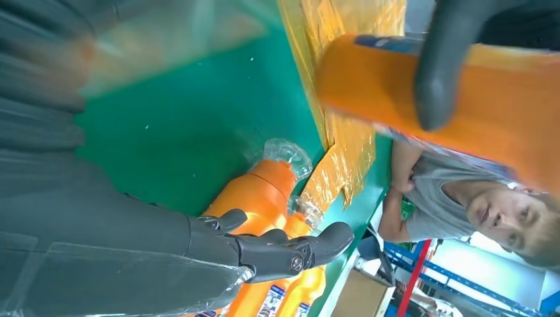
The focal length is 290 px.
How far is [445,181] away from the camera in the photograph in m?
0.811

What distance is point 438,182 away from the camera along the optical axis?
2.694 ft

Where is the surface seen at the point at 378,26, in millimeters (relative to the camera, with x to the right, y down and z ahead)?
(161, -218, 455)

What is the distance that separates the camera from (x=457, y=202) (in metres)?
0.790

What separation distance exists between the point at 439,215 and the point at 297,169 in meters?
0.729

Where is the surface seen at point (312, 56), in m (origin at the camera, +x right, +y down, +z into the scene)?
(0.043, -0.136, 0.365)

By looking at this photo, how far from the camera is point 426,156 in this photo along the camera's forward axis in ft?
2.730

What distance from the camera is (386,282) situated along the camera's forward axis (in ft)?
2.963

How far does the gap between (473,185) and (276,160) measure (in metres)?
0.663

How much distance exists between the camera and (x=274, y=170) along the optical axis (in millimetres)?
308

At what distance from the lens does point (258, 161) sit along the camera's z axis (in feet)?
1.145

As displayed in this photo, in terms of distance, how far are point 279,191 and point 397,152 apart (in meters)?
0.610

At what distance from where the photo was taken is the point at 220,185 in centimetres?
31.2

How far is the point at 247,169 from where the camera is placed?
1.109 ft

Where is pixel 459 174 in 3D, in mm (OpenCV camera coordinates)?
(495, 33, 772)

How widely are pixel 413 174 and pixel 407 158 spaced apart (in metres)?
0.088
